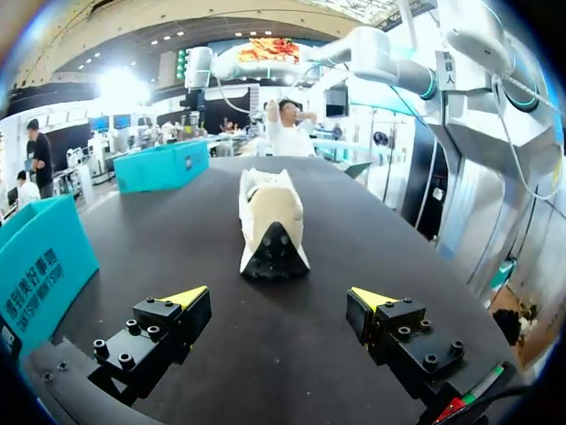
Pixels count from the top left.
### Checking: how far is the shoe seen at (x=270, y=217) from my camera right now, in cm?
21.1 centimeters or so.

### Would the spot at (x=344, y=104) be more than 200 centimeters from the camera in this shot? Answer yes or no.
yes

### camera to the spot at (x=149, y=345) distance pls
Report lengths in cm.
It's roughly 4.4 centimeters from the lens.

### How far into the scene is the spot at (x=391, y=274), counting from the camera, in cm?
About 25.2 centimeters.

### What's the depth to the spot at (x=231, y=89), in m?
About 5.547 meters from the camera.

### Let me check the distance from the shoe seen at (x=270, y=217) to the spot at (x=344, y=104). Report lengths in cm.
Straight line: 580.1 centimeters.

